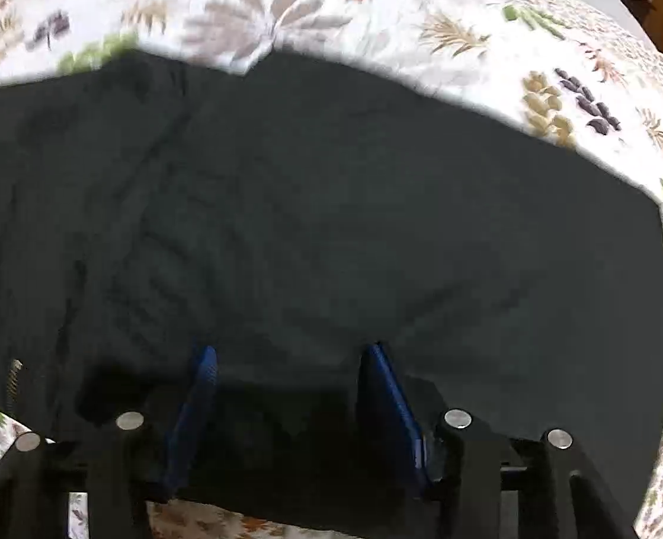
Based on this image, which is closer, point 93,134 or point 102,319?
point 102,319

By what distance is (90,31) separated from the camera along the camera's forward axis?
271 millimetres

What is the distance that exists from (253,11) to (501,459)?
0.404 m

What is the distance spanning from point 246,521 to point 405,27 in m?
0.407

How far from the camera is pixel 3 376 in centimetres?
12.1

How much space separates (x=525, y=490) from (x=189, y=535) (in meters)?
0.163

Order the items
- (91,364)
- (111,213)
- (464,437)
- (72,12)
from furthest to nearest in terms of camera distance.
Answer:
(72,12) → (111,213) → (91,364) → (464,437)

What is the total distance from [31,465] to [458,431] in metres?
0.094

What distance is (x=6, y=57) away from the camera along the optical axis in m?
0.242

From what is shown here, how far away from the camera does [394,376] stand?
0.097 metres

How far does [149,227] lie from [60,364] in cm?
7.9

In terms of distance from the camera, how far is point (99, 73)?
175 millimetres

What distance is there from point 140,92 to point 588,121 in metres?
0.371

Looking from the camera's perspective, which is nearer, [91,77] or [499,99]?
[91,77]

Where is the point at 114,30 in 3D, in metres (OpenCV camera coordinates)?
(-0.224, -0.256, 0.274)

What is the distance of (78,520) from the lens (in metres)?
0.134

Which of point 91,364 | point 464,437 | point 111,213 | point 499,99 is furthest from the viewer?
point 499,99

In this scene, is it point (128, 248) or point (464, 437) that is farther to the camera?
point (128, 248)

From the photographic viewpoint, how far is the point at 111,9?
29.3cm

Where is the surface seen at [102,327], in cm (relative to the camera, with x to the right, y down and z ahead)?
(-10.0, 2.7, 13.6)

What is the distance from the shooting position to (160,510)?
143 mm

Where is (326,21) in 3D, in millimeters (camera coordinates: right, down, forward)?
(2, -242, 297)

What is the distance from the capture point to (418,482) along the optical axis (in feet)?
0.218
